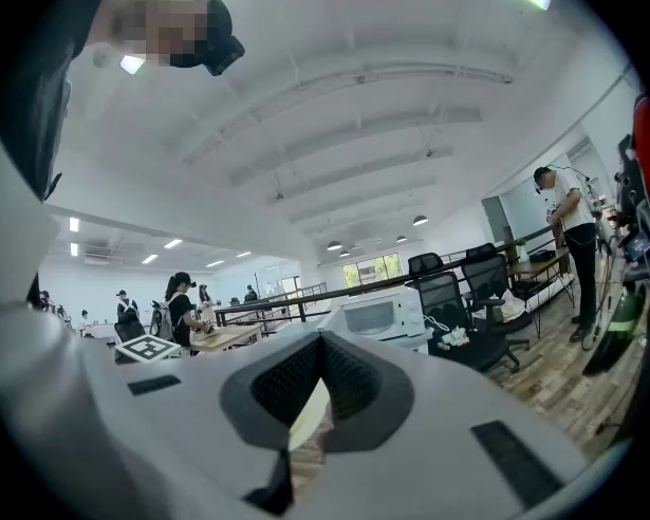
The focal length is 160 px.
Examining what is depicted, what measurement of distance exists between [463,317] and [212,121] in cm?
346.8

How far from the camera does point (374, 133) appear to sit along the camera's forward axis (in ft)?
7.812

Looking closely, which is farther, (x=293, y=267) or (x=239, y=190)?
(x=293, y=267)

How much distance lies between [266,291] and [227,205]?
9.377 feet

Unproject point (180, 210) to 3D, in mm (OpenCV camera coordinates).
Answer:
(-2283, -757, 1928)

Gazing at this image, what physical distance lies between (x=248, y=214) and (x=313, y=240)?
298.4 cm

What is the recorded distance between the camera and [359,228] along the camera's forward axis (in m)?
6.039

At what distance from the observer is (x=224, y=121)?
4.752 ft

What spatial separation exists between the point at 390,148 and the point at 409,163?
0.805m

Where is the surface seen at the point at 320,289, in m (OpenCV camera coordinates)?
(-0.145, 1.006, 5.462)

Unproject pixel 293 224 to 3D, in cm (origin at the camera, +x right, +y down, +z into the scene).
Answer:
(-112.2, -125.2, 549.6)

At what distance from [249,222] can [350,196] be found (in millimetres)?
3081

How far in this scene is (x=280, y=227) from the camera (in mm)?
4961

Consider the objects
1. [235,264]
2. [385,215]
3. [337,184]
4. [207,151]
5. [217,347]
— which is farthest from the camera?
[385,215]

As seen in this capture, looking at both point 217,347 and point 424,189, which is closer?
point 217,347

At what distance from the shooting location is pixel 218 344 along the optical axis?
4.162ft

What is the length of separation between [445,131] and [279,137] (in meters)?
3.496

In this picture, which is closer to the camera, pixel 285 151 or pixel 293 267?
pixel 285 151

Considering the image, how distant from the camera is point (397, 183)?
450.7cm

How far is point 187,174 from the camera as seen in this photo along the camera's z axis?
6.679 feet

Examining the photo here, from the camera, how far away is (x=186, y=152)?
166.0cm

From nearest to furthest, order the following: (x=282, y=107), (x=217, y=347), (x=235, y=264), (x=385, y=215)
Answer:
1. (x=217, y=347)
2. (x=282, y=107)
3. (x=235, y=264)
4. (x=385, y=215)

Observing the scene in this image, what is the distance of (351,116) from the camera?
7.028 feet
